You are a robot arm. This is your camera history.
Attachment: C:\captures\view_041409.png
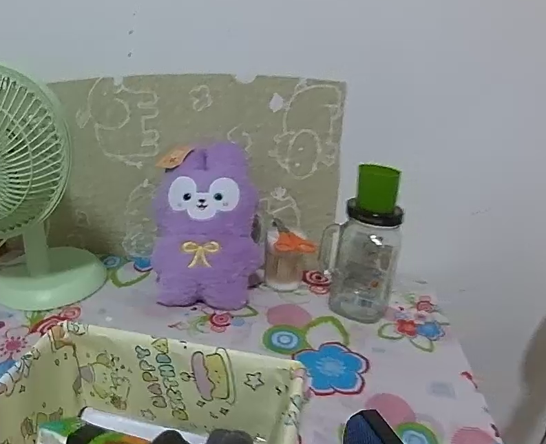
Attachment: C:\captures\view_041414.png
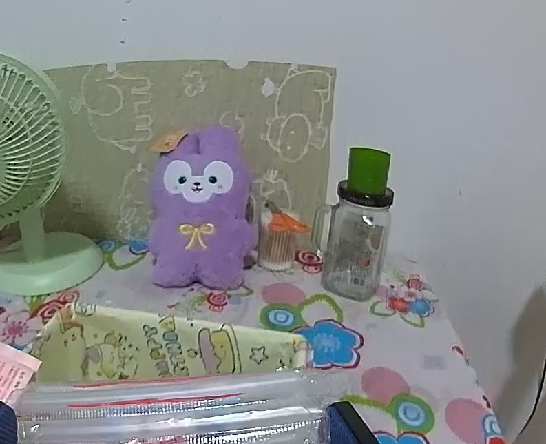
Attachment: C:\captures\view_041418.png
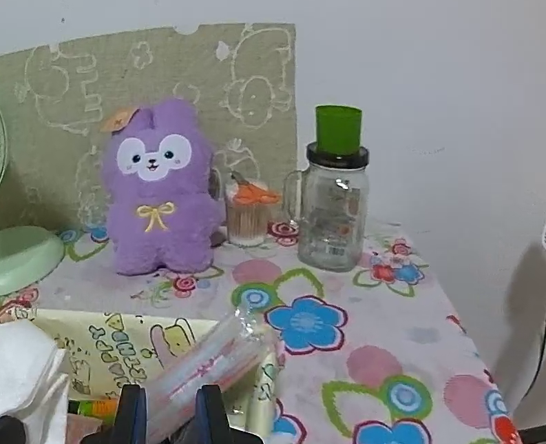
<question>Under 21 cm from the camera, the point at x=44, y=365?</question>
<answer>yes</answer>
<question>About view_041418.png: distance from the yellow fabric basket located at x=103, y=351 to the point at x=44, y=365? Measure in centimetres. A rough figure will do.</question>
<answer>The distance is about 16 cm.</answer>
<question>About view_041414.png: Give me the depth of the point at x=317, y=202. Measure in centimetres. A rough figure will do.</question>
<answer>It's roughly 65 cm from the lens.</answer>
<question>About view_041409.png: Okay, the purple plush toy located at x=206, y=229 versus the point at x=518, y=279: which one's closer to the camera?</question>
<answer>That would be the purple plush toy located at x=206, y=229.</answer>
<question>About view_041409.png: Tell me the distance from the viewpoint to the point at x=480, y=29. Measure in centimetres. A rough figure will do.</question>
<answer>53 cm.</answer>
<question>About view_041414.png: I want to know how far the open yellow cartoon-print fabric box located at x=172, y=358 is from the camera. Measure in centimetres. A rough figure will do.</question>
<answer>Estimated at 31 cm.</answer>
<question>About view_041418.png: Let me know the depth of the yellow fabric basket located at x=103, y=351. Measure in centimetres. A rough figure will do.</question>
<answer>It's 26 cm away.</answer>
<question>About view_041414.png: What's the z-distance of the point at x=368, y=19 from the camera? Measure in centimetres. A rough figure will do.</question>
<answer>Approximately 55 cm.</answer>
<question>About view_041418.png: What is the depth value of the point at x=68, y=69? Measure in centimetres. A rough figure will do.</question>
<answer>50 cm or so.</answer>
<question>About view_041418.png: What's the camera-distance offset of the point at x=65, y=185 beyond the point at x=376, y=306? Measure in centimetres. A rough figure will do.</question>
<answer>13 cm more distance.</answer>
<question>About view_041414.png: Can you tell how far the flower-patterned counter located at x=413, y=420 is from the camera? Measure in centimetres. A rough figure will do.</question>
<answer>Looks like 35 cm.</answer>
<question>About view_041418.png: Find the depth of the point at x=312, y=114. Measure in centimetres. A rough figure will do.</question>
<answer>The point at x=312, y=114 sits about 57 cm away.</answer>
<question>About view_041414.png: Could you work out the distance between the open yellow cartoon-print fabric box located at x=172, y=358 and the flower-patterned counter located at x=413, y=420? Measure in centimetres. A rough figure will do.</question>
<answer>About 23 cm apart.</answer>
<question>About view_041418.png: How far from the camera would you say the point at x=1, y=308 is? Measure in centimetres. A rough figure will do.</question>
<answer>The point at x=1, y=308 sits about 41 cm away.</answer>
